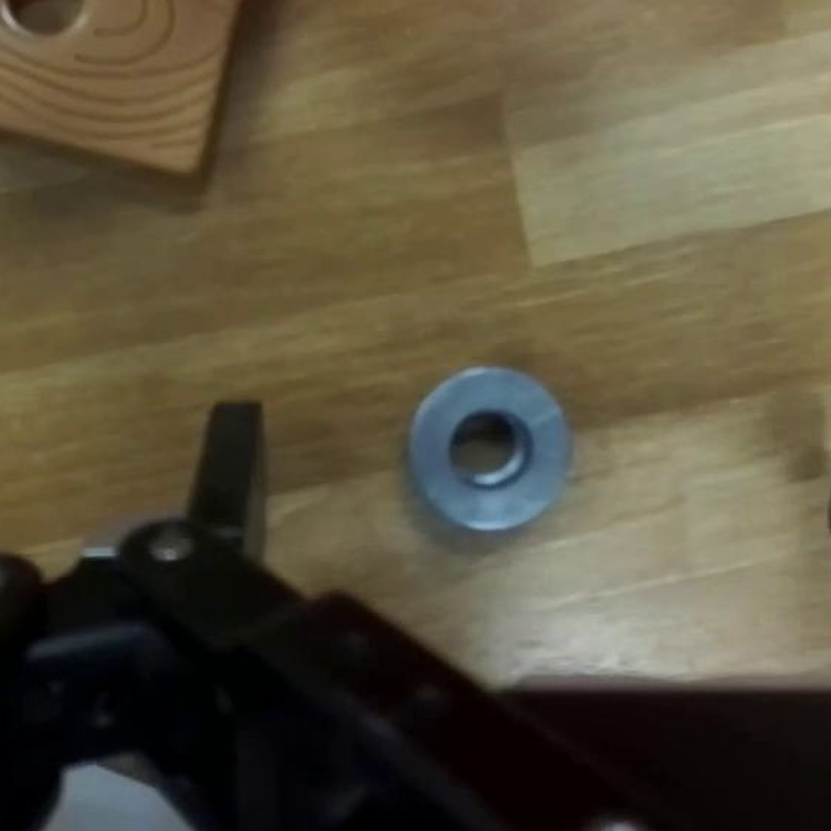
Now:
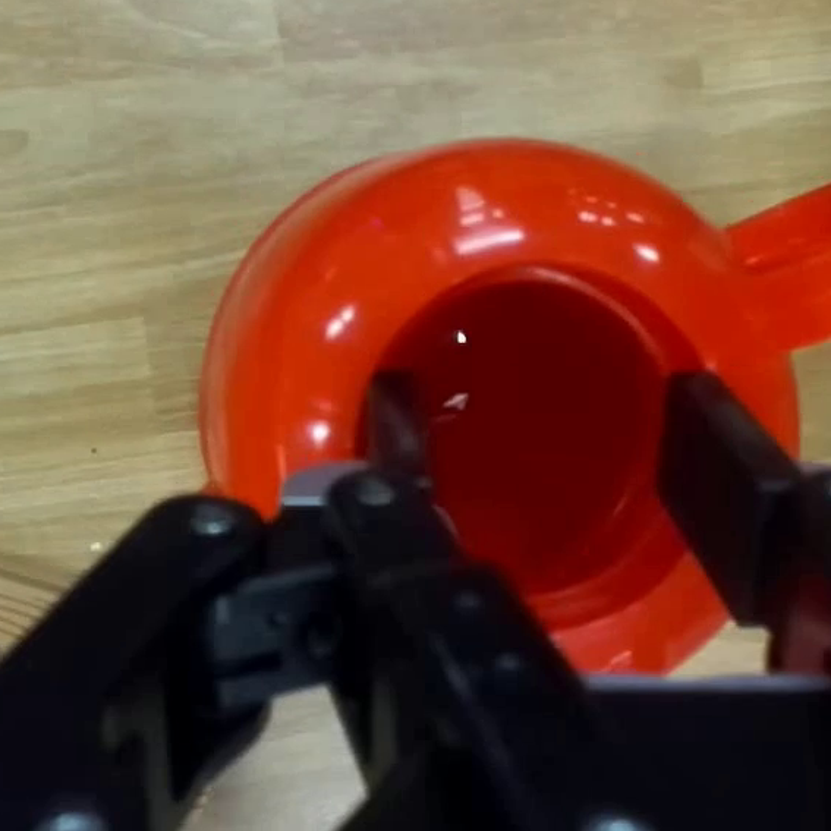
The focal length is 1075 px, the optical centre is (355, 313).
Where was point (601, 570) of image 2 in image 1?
out of view
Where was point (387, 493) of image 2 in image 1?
on the gripper
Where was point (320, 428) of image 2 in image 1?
out of view
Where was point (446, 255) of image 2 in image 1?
out of view
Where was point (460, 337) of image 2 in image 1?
out of view
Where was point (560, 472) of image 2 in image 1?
out of view
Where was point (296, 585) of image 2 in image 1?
on the gripper
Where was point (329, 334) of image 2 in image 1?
out of view
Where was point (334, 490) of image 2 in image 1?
on the gripper
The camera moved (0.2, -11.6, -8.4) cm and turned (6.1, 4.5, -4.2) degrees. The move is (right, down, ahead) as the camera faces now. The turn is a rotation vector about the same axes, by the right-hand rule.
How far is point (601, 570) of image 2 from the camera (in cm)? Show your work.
Same point in image 1: out of view, so can't triangulate
Estimated depth ≈ 18.3 cm
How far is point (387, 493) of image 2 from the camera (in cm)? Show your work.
Same point in image 1: it moves with the camera, so can't triangulate
Estimated depth ≈ 12.6 cm
